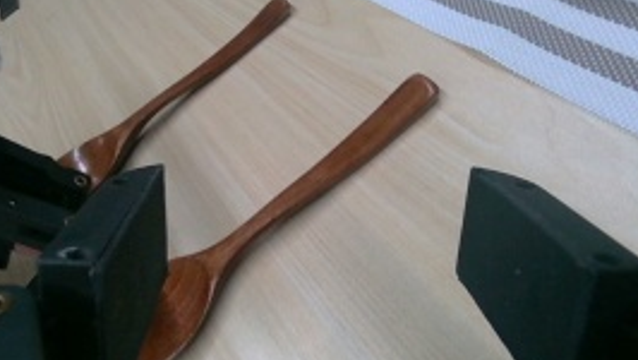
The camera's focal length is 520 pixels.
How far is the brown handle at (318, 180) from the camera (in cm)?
20.8
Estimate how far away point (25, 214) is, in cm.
20.1
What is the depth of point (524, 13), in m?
0.214
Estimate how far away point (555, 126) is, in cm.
18.5
